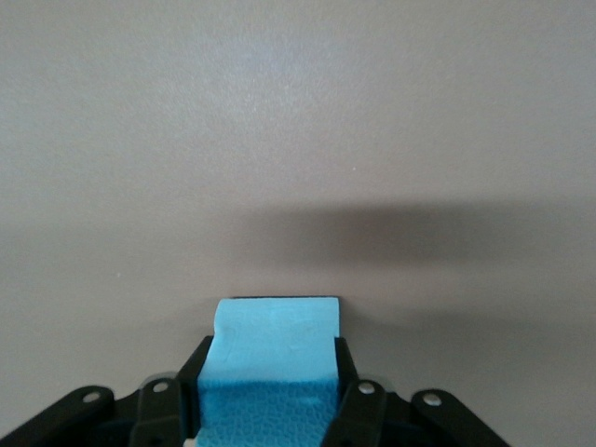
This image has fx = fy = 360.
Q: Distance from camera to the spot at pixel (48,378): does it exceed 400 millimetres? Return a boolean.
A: False
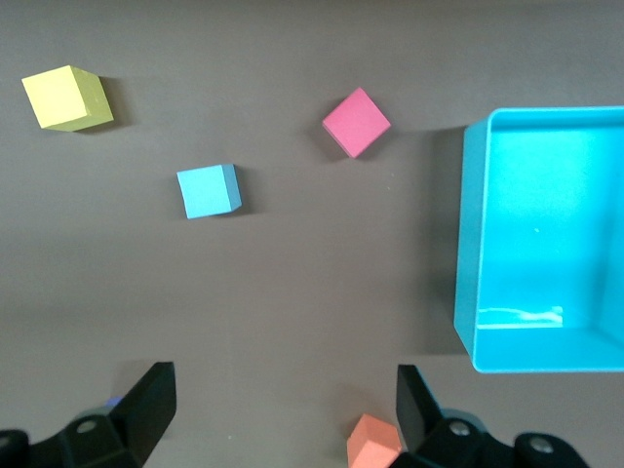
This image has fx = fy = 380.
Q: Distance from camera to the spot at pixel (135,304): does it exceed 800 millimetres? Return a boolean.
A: False
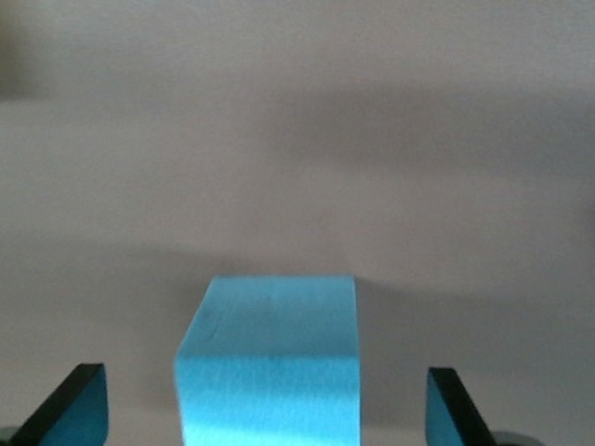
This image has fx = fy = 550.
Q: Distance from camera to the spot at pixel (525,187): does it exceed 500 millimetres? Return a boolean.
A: False
